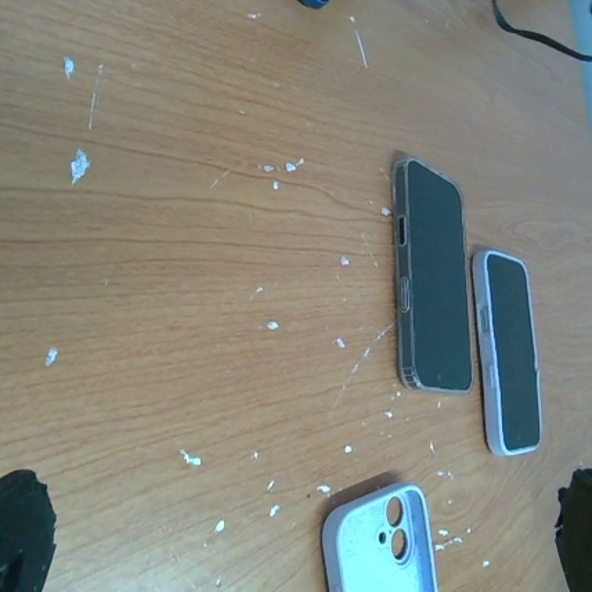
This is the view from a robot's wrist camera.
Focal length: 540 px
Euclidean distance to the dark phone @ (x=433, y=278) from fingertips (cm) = 27.0
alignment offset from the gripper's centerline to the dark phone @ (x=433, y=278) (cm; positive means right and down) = (8.3, 5.7)
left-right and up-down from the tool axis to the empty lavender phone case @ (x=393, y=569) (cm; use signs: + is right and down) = (4.9, 18.0)
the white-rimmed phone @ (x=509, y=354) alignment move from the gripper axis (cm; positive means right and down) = (15.5, 13.1)
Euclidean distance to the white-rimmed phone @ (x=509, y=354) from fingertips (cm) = 34.8
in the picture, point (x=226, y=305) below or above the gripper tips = above
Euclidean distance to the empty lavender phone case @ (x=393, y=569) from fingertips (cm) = 22.9
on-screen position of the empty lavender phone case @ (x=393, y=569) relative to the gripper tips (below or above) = below
